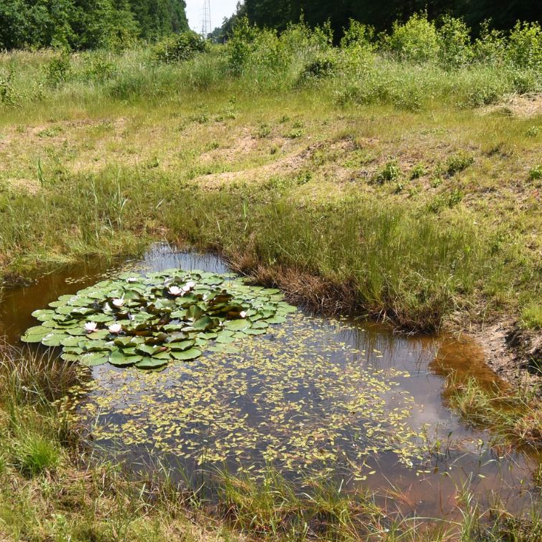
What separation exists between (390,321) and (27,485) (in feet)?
12.0

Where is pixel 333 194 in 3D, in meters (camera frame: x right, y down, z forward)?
(0.93, -1.16, 8.73)

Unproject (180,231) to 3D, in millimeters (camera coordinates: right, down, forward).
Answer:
(-1290, -567, 8122)

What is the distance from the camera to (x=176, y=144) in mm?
11549

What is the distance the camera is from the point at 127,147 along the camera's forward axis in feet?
37.8

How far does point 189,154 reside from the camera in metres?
11.0

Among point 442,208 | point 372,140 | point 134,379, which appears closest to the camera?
point 134,379

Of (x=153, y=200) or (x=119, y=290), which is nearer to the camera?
(x=119, y=290)

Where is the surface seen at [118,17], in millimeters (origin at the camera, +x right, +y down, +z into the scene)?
(-11934, -19901, 43318)

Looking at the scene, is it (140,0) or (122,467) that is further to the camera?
(140,0)

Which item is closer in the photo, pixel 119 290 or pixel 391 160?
pixel 119 290

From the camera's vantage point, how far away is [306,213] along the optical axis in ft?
25.7

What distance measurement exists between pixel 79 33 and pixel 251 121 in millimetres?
27484

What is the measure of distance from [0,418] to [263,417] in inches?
72.0

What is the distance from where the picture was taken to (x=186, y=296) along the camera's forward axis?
6.10m

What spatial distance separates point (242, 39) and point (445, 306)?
495 inches

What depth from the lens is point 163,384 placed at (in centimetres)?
466

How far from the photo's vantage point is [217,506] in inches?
132

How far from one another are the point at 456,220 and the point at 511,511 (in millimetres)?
4486

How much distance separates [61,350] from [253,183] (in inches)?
202

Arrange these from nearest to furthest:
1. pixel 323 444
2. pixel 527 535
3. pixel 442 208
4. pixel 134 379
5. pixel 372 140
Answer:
pixel 527 535, pixel 323 444, pixel 134 379, pixel 442 208, pixel 372 140

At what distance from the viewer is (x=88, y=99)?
47.1ft

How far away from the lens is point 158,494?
3.37m
